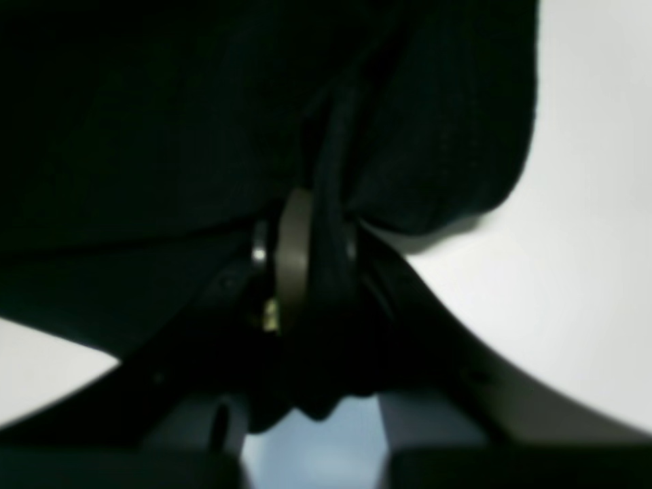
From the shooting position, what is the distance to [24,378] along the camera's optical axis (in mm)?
164

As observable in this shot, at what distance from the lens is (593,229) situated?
14.4cm

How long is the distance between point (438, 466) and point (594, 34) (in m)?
0.181

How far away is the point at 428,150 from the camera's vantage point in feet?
0.396

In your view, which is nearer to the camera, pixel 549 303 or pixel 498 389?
pixel 498 389

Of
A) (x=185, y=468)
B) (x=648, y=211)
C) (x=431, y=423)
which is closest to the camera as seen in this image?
(x=185, y=468)

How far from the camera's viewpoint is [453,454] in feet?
0.124

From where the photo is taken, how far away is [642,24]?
5.83 inches

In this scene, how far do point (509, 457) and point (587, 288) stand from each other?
5.21 inches

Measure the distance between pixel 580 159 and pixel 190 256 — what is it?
157 millimetres

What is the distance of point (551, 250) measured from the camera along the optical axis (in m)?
0.146

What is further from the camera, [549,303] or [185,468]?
[549,303]

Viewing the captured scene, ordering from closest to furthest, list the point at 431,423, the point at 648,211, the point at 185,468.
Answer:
the point at 185,468 → the point at 431,423 → the point at 648,211

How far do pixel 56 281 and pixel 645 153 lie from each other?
0.773 ft

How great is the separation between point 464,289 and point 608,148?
7.7cm

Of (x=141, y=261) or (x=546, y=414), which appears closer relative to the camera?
(x=546, y=414)

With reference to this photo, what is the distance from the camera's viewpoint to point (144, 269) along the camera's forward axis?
0.146 meters

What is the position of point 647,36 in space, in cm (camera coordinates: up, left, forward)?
(8.2, -12.6, 14.7)

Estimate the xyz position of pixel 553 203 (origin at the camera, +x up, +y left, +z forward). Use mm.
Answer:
(16, -88, 147)

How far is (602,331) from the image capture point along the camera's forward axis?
0.141 m

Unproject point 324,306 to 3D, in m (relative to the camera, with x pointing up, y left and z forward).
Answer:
(-0.015, 0.001, 0.091)

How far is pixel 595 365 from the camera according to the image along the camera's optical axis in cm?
14.1

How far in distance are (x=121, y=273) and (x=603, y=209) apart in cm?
18.9
